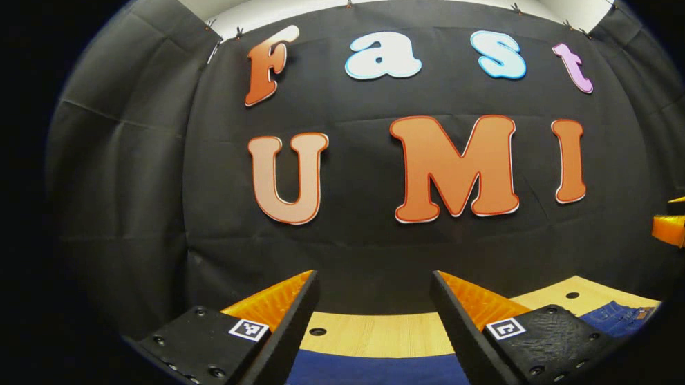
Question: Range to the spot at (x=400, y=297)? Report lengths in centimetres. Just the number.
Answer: 61.4

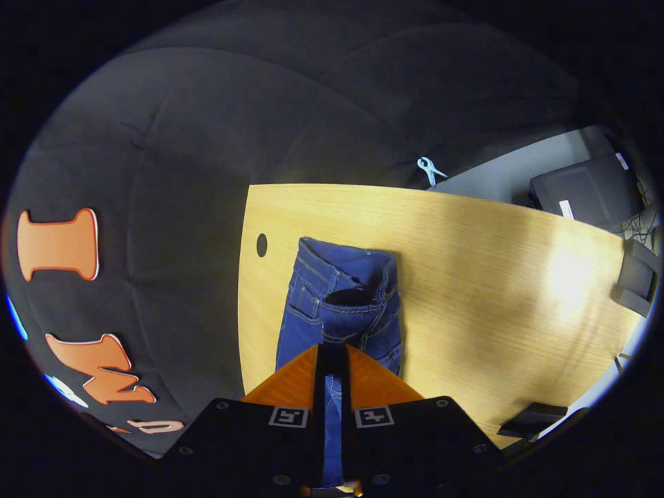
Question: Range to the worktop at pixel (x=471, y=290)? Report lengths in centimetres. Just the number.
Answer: 16.4

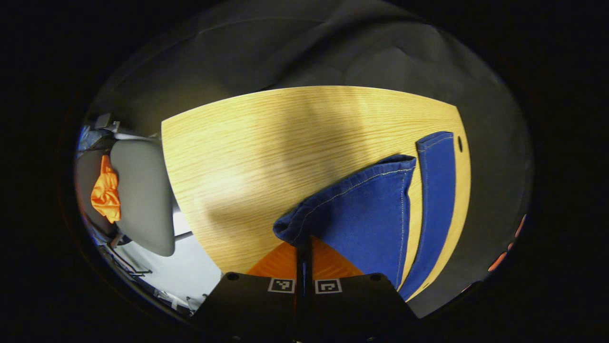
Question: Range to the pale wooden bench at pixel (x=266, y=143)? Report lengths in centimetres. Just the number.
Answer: 12.9

